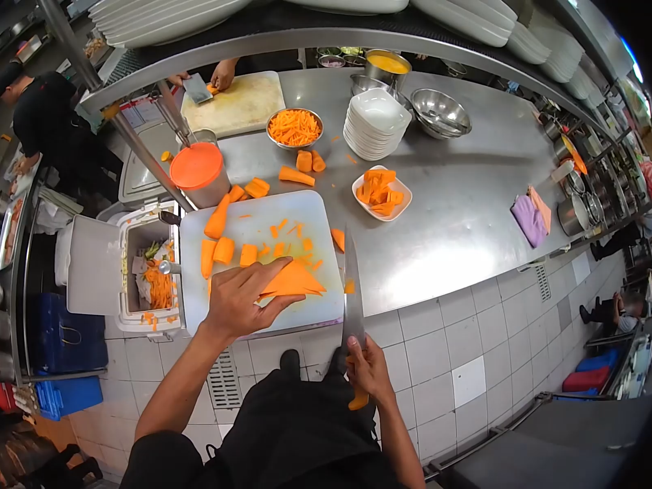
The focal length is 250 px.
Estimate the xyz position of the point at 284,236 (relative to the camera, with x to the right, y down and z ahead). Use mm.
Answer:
(-102, -20, 619)

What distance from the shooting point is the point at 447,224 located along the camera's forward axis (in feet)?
2.38

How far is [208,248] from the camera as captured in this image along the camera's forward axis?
0.56m

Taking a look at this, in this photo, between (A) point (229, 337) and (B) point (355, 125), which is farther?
(B) point (355, 125)

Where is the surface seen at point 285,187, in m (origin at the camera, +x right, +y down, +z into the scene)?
(-0.117, -0.169, 0.723)

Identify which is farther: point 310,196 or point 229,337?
point 310,196

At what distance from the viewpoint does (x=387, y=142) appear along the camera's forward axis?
0.66 m

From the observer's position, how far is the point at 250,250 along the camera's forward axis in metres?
0.57

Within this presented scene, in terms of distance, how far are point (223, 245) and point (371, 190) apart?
417mm

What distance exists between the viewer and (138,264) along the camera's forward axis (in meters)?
0.84

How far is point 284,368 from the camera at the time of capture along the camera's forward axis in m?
1.22

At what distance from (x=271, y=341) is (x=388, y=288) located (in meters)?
0.90

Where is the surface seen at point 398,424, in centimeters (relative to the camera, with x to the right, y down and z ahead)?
(14.0, 31.5, 34.8)

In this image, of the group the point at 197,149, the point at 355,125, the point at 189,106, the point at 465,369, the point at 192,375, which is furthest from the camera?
the point at 465,369

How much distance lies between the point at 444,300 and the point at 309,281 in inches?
58.47

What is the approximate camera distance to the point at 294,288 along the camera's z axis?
11.09 inches

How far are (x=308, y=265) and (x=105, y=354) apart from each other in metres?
1.74

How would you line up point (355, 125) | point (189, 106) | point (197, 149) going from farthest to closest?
point (189, 106)
point (355, 125)
point (197, 149)

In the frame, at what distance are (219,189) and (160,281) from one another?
0.54m

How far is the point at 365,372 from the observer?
38.9cm

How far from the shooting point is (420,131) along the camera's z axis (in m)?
0.86

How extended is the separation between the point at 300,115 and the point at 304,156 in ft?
0.43
